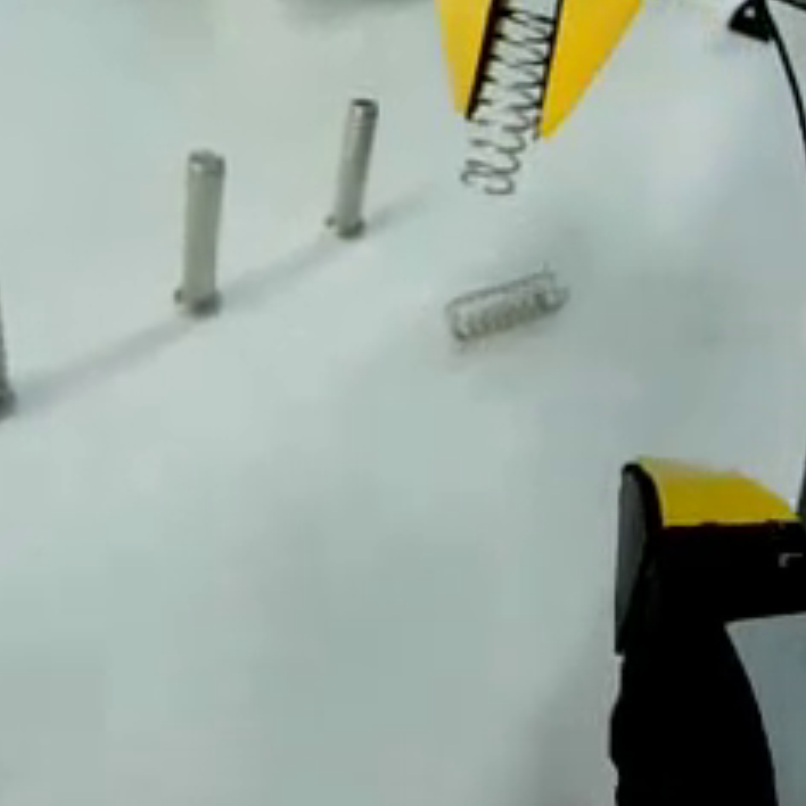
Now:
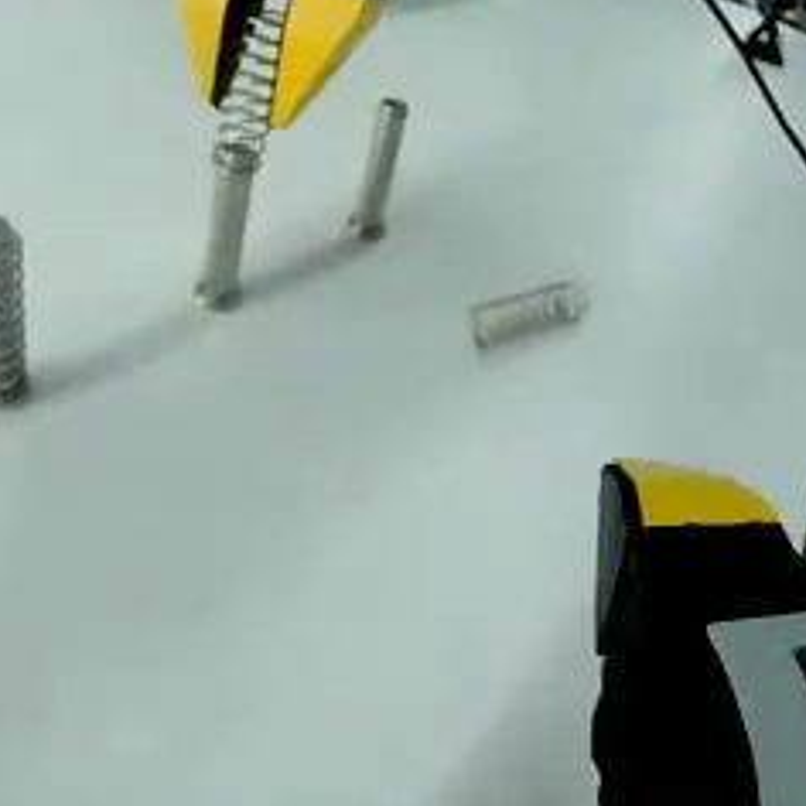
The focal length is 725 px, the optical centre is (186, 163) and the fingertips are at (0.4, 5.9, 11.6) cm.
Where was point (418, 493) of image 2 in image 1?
[398, 489]
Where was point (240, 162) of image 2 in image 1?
[209, 169]
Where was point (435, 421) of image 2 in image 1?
[418, 419]
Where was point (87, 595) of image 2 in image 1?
[69, 599]
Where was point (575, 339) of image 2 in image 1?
[557, 330]
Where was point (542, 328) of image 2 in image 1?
[522, 319]
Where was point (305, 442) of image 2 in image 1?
[284, 442]
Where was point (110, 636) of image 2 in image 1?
[93, 638]
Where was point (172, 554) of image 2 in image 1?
[153, 556]
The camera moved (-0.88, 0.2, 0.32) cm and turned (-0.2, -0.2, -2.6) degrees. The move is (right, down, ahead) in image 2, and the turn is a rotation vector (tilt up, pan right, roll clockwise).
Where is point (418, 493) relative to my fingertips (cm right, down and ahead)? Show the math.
Same point in image 1: (398, 489)
Lens distortion: too large to triangulate
Depth ≈ 17.8 cm
Right of the camera ≈ 6.4 cm
Down from the camera ≈ 9.1 cm
From the fingertips = (right, down, depth) - fingertips = (6.4, 9.1, 17.8) - (0.4, 5.9, 11.6) = (6.0, 3.2, 6.2) cm
Would closing now pinch that exact spot? no
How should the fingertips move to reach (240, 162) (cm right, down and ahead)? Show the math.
Same point in image 1: (209, 169)
Lens distortion: small
Without the rotation = (209, 169) rotated by (0.2, 0.2, 2.6) degrees = (211, 168)
Disparity in x = 211 - 240 = -29 px
Pixels from centre = 211 - 186 = 25 px
Depth = (focal length · move right - pixels from centre · move ahead) / disparity = (725 · (-0.88) - 25 · 0.32) / (-29) = (-638 - 8) / (-29) = -646 / (-29) = 22.3 cm
Right of the camera = (x - centre x) · depth / focal length = (240 - 186) · 22.3 / 725 = 1.7 cm
Down from the camera = (y - centre y) · depth / focal length = (162 - 163) · 22.3 / 725 = 0.0 cm
From the fingertips = (right, down, depth) - fingertips = (1.7, 0.0, 22.3) - (0.4, 5.9, 11.6) = (1.3, -5.9, 10.7) cm
Would closing now pinch that exact spot? no
